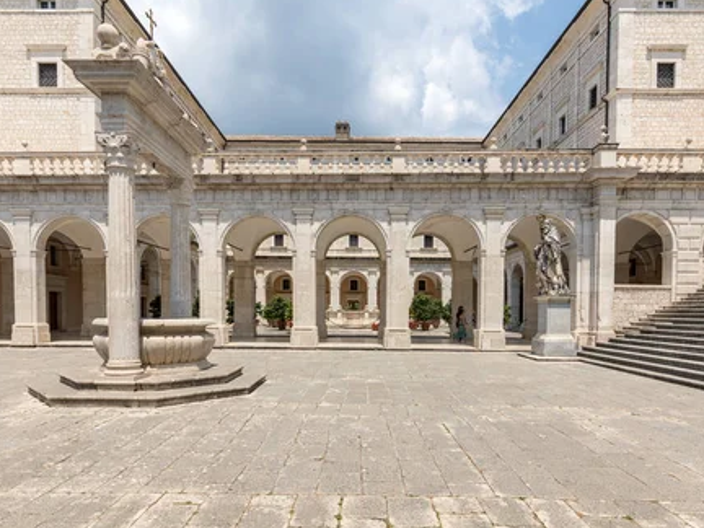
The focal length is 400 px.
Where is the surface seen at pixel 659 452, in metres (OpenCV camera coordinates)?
(4.03, 2.45, 5.21)

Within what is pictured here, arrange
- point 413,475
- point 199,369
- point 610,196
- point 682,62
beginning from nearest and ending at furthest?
point 413,475
point 199,369
point 610,196
point 682,62

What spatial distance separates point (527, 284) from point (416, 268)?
57.3 feet

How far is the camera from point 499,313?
15.8 meters

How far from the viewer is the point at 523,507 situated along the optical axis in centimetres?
386

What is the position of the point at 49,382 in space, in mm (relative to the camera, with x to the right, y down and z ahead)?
(-6181, 2403, 8450)

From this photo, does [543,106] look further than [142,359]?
Yes

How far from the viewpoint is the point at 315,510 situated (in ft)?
12.5

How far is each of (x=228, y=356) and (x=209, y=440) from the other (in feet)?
27.5

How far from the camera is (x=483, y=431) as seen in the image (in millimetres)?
6036

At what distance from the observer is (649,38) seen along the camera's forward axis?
1899 centimetres

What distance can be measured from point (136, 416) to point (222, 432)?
1.83 meters

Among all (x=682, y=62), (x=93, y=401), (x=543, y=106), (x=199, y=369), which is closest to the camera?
(x=93, y=401)

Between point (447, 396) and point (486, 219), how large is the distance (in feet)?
30.2

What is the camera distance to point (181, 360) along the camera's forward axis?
819cm

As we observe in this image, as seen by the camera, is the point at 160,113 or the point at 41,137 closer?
the point at 160,113

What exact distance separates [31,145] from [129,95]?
57.2 feet

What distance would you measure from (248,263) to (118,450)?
15.9 metres

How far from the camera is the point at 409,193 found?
15.7 m

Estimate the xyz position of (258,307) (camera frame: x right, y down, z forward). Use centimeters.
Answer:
(-747, 341, 3250)

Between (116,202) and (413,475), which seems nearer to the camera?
(413,475)

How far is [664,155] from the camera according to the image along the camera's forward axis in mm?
14721

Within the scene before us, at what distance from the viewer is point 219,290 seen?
1648 cm
